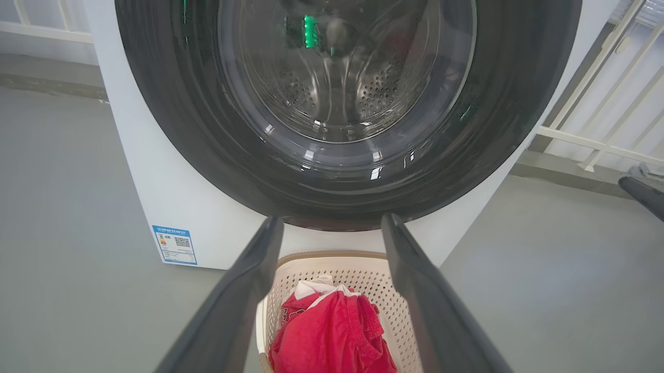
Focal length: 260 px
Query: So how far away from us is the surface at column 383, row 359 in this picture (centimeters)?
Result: 39.0 cm.
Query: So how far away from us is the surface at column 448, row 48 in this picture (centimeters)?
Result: 30.7 cm.
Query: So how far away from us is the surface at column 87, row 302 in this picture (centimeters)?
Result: 39.5 cm.
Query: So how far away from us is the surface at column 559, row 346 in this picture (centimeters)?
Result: 52.5 cm.
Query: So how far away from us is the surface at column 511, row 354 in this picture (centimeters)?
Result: 49.0 cm.
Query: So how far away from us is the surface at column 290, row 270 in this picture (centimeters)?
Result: 44.1 cm.
